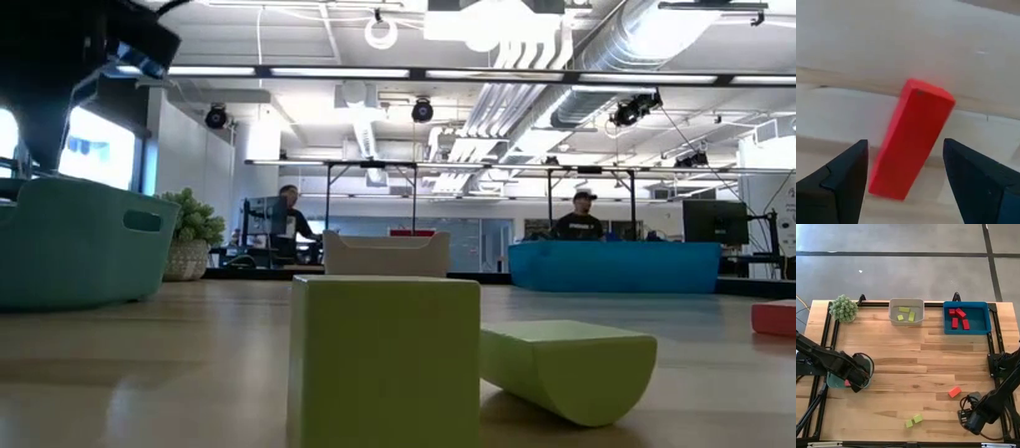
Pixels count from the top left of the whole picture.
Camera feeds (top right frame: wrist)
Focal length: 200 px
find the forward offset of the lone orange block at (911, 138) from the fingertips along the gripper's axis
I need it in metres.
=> 0.006 m
